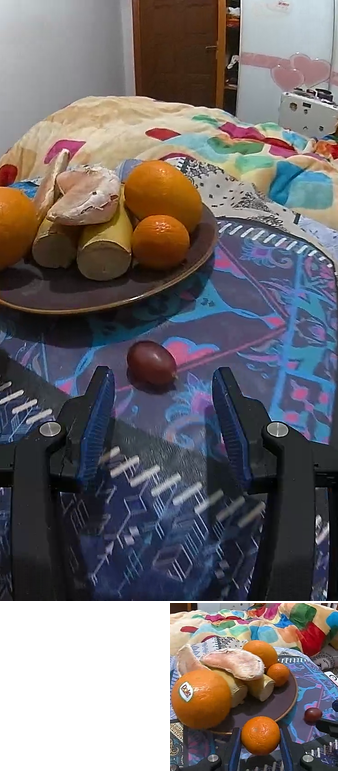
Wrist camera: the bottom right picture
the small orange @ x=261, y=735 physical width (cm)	3.2
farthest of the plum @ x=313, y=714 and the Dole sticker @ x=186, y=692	plum
